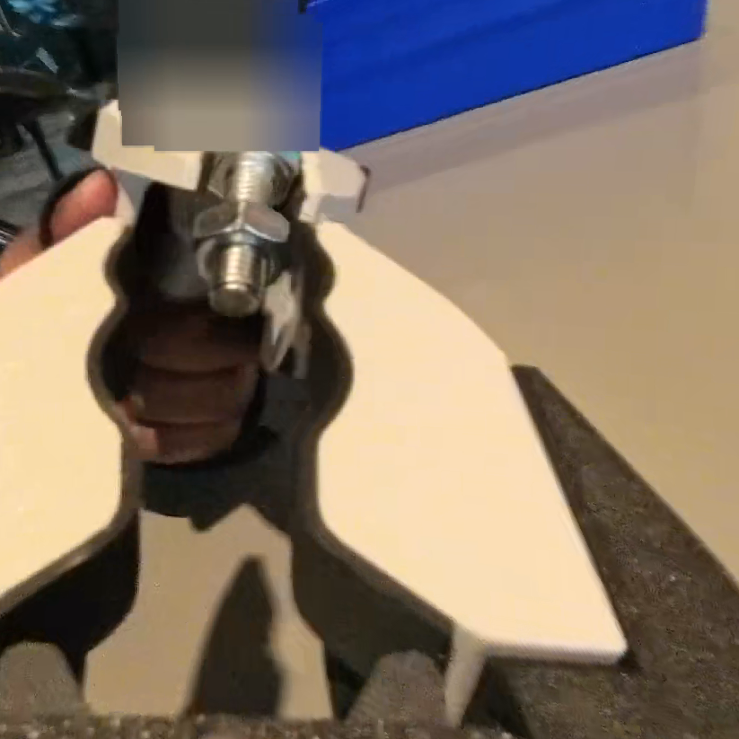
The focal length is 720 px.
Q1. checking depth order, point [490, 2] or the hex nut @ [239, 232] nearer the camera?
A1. That would be the hex nut @ [239, 232].

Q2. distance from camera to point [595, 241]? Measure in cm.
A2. Looks like 34.1 cm.

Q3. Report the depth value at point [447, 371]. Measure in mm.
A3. Close to 94 mm.

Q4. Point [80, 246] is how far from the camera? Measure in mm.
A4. Estimated at 103 mm.

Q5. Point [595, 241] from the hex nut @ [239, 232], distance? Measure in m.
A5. Looks like 0.251 m.

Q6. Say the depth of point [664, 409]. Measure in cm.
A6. Around 26.2 cm.

